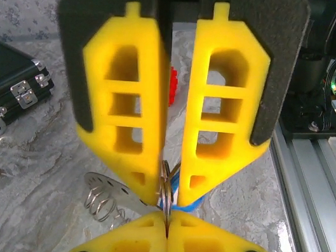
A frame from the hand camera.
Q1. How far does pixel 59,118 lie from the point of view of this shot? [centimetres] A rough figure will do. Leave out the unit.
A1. 38

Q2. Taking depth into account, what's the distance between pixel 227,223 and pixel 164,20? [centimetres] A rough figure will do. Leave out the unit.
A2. 22

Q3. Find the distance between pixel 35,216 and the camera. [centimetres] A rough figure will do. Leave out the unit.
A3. 27

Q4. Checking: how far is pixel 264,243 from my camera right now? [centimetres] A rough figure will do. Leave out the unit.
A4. 23

